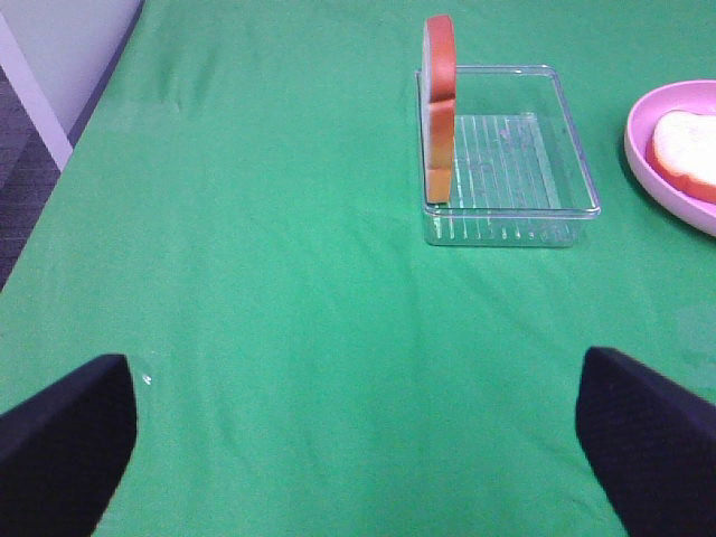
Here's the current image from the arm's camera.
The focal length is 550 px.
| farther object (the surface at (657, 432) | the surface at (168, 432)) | surface at (168, 432) |
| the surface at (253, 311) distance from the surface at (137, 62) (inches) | 15 |
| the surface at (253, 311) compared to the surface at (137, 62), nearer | surface at (253, 311) |
